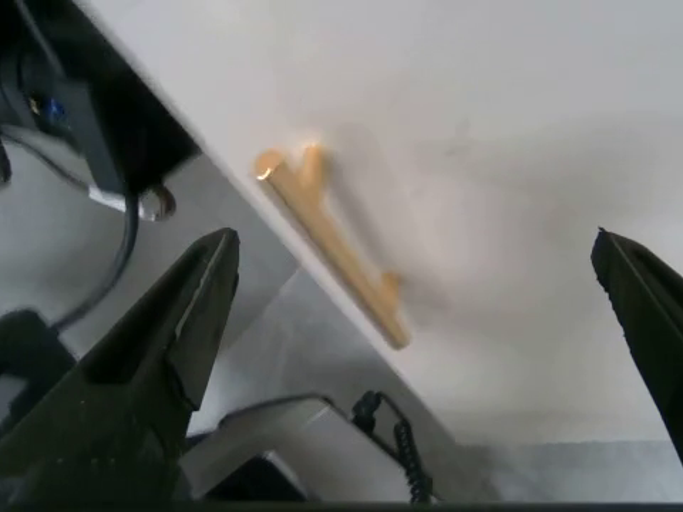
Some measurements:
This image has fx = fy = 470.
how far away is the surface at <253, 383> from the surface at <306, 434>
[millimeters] Approximately 368 millimeters
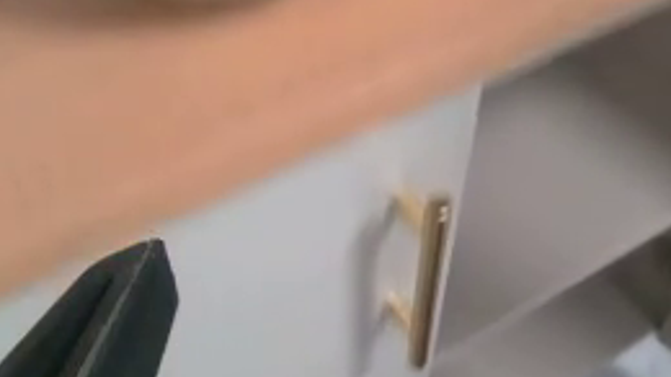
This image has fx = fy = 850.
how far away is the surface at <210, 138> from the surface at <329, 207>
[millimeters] Approximately 83 millimeters
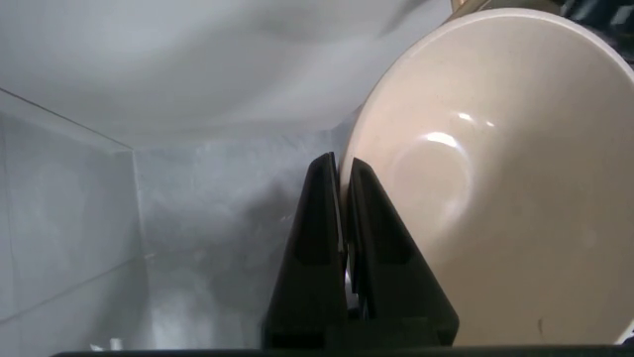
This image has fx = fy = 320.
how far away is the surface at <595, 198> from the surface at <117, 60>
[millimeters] Approximately 332 millimeters
